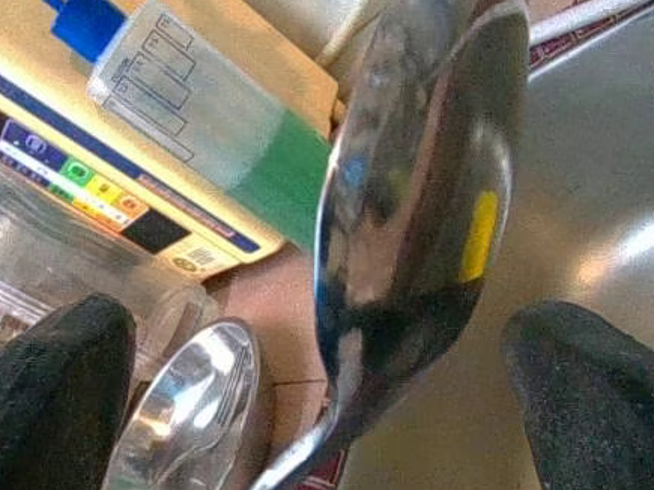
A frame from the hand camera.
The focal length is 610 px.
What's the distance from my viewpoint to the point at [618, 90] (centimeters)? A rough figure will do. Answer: Around 31 centimeters.
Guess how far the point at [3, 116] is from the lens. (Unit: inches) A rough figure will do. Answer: It's about 13 inches away.
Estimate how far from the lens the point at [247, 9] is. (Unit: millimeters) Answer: Roughly 412 millimeters from the viewpoint.
